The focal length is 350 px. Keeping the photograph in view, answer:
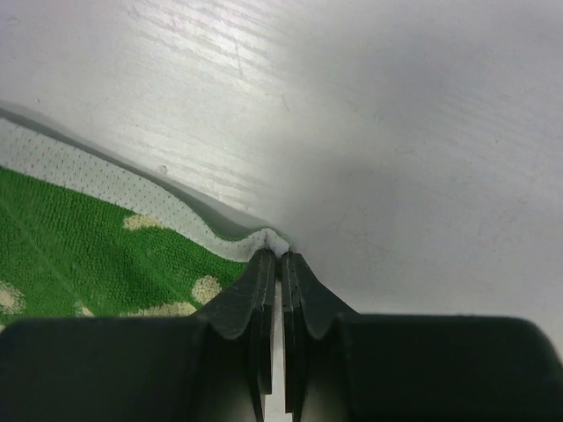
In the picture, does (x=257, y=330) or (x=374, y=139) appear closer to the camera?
(x=257, y=330)

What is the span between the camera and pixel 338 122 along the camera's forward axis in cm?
12.6

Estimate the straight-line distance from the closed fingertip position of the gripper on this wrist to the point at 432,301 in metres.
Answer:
0.075

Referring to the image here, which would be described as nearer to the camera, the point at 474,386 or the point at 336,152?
the point at 474,386

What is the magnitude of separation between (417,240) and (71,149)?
5.66 inches

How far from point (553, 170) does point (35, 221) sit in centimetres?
21.0

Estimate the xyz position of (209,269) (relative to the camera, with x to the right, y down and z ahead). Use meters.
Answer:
(-0.031, 0.026, 0.152)

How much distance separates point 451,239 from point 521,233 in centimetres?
2.7

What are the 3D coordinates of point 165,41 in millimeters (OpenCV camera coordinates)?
(-40, -59, 120)

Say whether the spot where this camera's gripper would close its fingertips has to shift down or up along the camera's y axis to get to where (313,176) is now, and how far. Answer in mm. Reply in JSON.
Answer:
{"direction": "up", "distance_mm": 32}

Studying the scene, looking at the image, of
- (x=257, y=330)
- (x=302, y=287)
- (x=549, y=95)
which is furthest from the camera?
(x=549, y=95)

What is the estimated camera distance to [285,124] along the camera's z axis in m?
0.128

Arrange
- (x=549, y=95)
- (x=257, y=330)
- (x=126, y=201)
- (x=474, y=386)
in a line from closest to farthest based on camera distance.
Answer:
(x=474, y=386), (x=257, y=330), (x=549, y=95), (x=126, y=201)

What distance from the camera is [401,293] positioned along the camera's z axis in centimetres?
15.3

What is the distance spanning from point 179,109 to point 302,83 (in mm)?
46

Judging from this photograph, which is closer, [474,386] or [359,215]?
[474,386]

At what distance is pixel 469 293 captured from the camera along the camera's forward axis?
0.494 feet

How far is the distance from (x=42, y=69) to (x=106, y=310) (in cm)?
10.7

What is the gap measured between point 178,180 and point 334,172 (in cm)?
6.3

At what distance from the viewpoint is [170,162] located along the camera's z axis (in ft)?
0.450

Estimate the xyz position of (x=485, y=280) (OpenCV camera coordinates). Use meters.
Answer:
(0.088, 0.031, 0.147)

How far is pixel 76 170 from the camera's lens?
0.138m

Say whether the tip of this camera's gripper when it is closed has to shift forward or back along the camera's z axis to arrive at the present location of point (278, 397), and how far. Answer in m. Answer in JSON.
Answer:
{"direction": "forward", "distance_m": 0.036}

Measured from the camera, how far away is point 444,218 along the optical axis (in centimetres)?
13.8

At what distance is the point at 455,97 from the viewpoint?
12.0 centimetres

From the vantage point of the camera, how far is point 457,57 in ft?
0.377

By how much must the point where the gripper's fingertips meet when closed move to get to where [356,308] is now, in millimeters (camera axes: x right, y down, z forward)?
(38, 26, 9)
